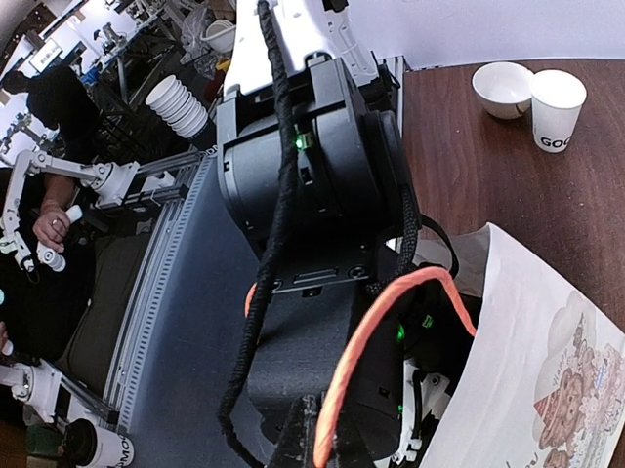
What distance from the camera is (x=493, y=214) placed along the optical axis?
0.431m

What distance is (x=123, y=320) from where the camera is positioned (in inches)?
25.40

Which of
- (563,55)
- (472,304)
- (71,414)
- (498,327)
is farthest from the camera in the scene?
(71,414)

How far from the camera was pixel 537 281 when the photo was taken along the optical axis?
16.0cm

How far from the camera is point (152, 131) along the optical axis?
2.685m

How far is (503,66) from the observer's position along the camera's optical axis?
473 mm

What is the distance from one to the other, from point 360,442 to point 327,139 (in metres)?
0.102

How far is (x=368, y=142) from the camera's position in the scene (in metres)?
0.127

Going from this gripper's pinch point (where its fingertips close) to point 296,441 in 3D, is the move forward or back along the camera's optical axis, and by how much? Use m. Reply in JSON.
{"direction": "back", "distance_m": 0.026}

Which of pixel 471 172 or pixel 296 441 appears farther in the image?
pixel 471 172

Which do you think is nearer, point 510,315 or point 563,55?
point 510,315

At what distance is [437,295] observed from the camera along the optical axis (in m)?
0.172

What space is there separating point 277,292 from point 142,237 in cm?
75.3

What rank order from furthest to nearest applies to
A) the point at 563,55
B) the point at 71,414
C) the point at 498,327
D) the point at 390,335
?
the point at 71,414 > the point at 563,55 > the point at 498,327 > the point at 390,335

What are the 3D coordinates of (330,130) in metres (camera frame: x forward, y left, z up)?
(0.123, -0.005, 0.039)

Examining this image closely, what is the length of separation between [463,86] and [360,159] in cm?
58.3

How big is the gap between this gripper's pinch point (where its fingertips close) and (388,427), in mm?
28

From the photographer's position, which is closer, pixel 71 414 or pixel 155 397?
pixel 155 397

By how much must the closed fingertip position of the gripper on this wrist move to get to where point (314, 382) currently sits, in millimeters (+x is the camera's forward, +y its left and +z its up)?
(3, 2, 8)

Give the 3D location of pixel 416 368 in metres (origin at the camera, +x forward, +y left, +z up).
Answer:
(0.183, -0.060, -0.082)

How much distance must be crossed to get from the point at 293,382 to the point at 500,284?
0.117 metres

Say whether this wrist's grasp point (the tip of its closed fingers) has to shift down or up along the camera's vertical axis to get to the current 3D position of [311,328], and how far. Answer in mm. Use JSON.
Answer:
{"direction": "up", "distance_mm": 20}

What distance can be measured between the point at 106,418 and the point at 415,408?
64.4 cm

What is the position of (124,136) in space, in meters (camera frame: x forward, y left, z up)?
(2.650, 1.801, 0.885)

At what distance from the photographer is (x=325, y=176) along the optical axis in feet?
0.419

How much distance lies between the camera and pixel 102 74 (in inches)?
101.92

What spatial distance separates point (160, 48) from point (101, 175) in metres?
3.693
